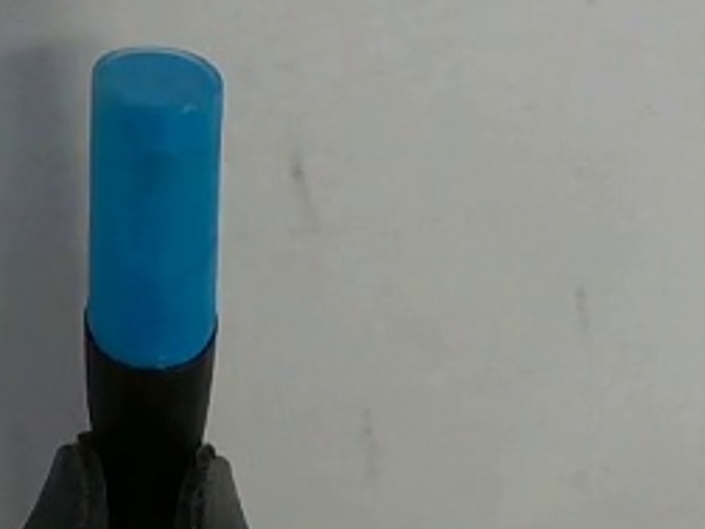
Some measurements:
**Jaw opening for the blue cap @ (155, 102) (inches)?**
roughly 0.6 inches

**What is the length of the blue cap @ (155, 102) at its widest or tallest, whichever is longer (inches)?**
1.5 inches or so.

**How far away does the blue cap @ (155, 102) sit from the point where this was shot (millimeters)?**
It's about 118 millimeters away.

